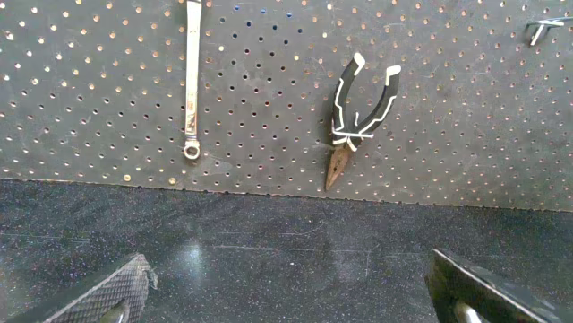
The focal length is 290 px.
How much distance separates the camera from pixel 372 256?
1.005 feet

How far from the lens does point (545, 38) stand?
31.3 centimetres

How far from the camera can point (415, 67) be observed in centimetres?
31.7

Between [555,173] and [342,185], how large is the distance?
29.6 centimetres

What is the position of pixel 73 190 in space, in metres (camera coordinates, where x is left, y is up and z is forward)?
(0.236, -0.032, 0.329)

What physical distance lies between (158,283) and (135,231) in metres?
0.069

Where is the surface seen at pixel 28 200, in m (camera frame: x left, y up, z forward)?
(0.270, -0.041, 0.308)

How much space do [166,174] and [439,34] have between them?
342mm

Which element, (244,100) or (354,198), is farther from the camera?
(354,198)

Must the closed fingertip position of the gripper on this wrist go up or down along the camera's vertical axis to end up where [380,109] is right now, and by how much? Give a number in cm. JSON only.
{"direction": "up", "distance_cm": 8.8}

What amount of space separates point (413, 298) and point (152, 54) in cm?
34.4

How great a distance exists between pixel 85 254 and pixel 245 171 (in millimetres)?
179

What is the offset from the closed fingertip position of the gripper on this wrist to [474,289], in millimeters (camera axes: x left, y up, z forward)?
(-50, 3, -23)

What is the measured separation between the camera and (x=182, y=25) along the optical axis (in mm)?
280

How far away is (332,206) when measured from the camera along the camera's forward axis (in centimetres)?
36.8

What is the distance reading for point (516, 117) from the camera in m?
0.352

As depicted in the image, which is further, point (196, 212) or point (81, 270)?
point (196, 212)

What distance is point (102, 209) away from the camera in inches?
12.22

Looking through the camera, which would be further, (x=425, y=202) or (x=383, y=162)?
(x=425, y=202)

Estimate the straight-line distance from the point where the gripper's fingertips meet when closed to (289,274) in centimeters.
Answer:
19.0

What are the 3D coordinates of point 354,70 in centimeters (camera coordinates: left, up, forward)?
(-7.1, 8.7, 27.5)

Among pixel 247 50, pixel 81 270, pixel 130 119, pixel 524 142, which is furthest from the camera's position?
pixel 524 142

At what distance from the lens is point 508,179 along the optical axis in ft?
1.287

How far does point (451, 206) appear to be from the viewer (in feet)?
1.330

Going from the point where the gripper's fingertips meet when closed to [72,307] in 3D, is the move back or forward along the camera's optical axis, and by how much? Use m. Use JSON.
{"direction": "back", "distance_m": 0.031}

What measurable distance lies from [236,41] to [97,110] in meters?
0.166

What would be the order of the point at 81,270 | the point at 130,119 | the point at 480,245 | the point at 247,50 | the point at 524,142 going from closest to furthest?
1. the point at 81,270
2. the point at 247,50
3. the point at 130,119
4. the point at 480,245
5. the point at 524,142
